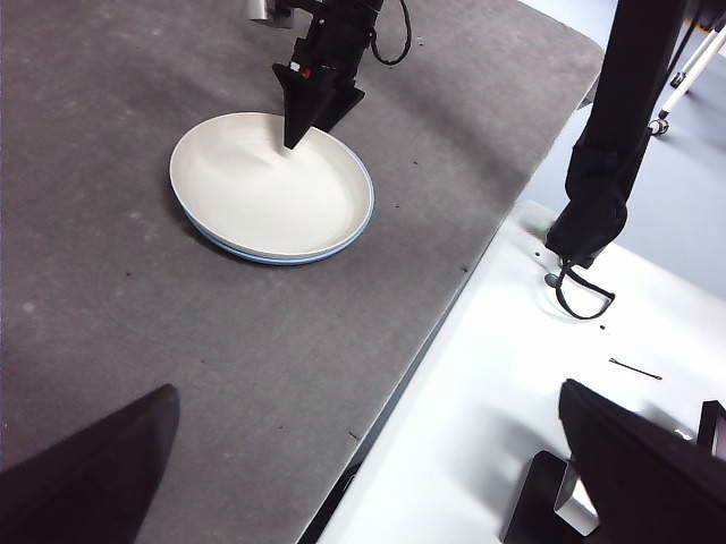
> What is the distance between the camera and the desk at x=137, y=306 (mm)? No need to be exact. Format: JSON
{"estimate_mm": 451}
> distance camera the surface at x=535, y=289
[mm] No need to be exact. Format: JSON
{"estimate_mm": 554}
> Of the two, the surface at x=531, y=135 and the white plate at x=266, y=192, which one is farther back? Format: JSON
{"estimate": "surface at x=531, y=135"}
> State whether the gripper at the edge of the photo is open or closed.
Open
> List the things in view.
Round pale dish, black robot arms, gripper fingers, gray surface, white surface, cables
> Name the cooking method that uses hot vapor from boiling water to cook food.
Steaming
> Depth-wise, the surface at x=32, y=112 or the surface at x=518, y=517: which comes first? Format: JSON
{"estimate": "surface at x=518, y=517"}
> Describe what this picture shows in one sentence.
A black robot arm reaches down to a round, pale dish with a blue outer edge on a dark gray surface, beside a white surface holding black equipment.
